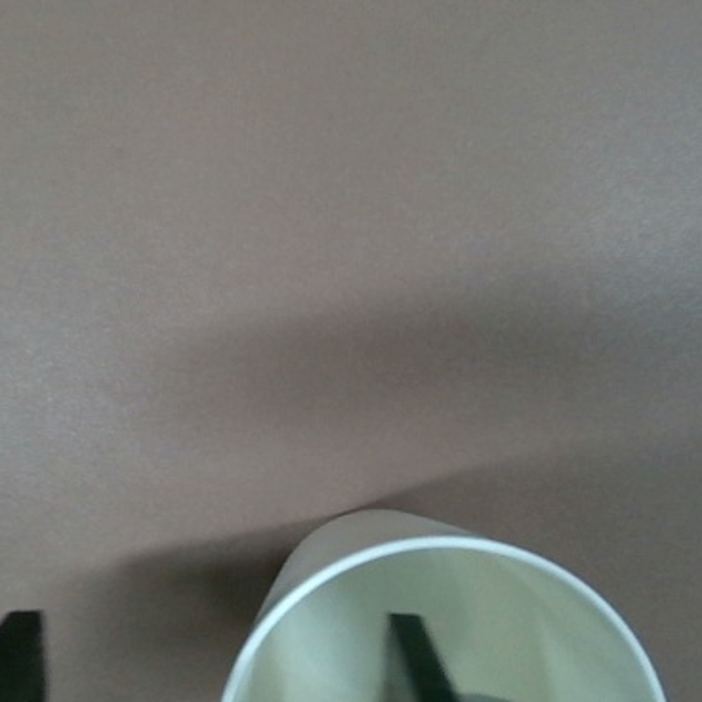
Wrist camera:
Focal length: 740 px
### Along the line the hand is pointing, how far ahead of the fingertips does the cup lie?
Approximately 0.8in.

### To get my fingers lined up with the cup, which way and how far do I move sideways?
3.1in to the right.

